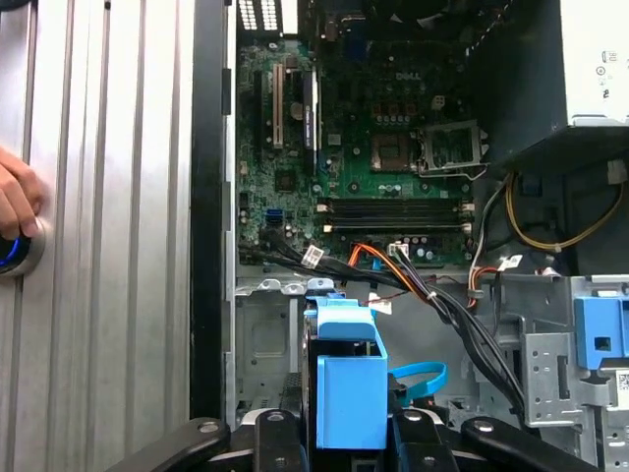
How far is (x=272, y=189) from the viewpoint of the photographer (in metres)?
0.411

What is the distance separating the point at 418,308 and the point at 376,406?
0.329m

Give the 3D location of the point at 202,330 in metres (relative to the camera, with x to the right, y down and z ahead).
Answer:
(-0.068, 0.056, 0.241)

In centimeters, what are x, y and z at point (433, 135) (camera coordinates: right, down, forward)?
(13.0, -11.2, 41.5)

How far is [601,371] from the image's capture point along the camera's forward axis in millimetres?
254

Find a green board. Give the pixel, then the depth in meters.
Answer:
[373,158], 0.414 meters

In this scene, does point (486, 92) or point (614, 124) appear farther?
point (486, 92)

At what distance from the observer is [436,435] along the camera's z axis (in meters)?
0.103

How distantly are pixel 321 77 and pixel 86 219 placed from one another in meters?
0.298

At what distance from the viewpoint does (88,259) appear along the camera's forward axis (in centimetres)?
41.6

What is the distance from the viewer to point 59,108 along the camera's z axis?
42.8 cm

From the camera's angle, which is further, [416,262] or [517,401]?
[416,262]

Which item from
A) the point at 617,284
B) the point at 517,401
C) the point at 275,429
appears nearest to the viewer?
the point at 275,429

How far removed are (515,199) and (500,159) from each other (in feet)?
0.259

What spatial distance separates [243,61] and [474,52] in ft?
0.822

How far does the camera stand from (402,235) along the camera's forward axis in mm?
403

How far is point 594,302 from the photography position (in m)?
0.253

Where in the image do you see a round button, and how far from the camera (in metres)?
[22,254], 0.392 metres

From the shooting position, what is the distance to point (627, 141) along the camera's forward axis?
0.998 feet
